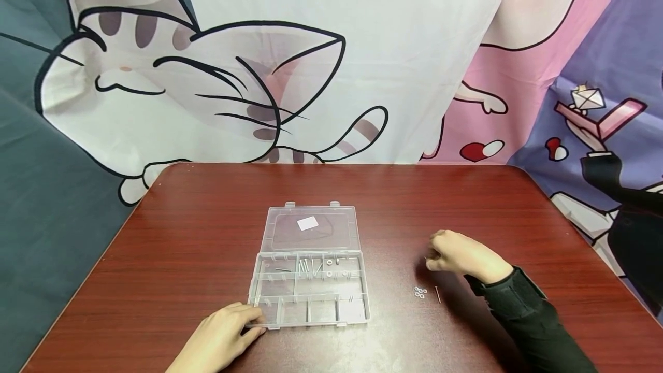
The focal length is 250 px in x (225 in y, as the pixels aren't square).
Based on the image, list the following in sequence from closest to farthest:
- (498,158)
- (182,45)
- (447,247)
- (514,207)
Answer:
(447,247) → (182,45) → (514,207) → (498,158)

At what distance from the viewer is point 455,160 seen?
0.705 metres

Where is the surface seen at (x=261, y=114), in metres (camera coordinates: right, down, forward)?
(-0.177, -0.181, 0.559)

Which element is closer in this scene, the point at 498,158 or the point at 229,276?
the point at 229,276

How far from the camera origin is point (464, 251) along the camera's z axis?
0.371m

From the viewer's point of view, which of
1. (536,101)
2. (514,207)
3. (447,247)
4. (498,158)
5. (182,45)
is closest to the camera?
(447,247)

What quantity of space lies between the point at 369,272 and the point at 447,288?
0.144m

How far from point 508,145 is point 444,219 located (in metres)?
0.312

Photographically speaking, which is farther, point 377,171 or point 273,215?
point 377,171

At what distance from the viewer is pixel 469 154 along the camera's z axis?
0.686 metres

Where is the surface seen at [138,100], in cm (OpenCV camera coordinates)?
(-42.5, -20.3, 52.2)

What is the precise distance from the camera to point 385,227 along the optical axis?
55.4 cm

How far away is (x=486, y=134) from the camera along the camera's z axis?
0.645 meters

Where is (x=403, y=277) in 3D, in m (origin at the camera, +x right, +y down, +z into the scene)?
(0.121, 0.190, 0.469)

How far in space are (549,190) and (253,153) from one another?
0.776 meters

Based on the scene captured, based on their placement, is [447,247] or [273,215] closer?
[447,247]

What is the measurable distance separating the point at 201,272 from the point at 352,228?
0.301 meters

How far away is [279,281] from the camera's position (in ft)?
1.495

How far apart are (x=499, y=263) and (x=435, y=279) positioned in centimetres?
14.7

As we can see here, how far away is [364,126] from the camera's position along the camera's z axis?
600mm

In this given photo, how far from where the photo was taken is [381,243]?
1.726 feet

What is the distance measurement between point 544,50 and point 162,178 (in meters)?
0.882

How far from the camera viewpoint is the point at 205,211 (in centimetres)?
54.7
